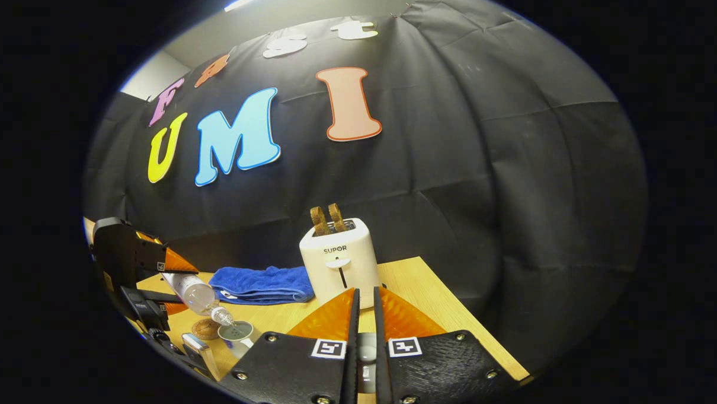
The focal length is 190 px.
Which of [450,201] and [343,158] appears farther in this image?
[343,158]

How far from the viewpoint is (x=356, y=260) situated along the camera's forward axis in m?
0.281

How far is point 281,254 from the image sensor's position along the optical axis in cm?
50.9

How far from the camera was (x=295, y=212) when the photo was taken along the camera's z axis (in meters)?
0.507

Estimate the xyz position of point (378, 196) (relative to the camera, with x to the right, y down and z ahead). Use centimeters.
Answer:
(5.5, -1.7, 52.5)

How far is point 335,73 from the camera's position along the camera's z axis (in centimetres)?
49.9

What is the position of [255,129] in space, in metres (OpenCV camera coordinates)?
(-0.315, -0.250, 0.476)

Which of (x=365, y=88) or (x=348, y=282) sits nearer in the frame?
(x=348, y=282)

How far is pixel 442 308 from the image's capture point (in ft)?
0.798

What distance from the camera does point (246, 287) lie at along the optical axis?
1.189ft

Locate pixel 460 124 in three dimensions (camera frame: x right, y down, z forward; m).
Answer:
(0.274, -0.239, 0.419)

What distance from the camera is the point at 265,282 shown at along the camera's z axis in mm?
393

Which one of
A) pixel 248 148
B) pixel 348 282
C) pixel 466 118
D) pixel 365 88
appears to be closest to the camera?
pixel 348 282

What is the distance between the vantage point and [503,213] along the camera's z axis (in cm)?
34.9

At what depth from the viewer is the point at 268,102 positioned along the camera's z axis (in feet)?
1.566

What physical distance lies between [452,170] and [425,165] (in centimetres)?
8.0

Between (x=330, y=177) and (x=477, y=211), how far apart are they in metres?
0.407

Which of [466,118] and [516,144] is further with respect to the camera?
[466,118]

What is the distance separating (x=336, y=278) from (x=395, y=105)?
55.9 centimetres

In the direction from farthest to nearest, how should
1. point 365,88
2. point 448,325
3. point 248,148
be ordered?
point 365,88, point 248,148, point 448,325

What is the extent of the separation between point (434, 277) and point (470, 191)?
0.257 meters

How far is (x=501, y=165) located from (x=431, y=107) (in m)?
0.284

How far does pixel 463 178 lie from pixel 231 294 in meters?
0.678
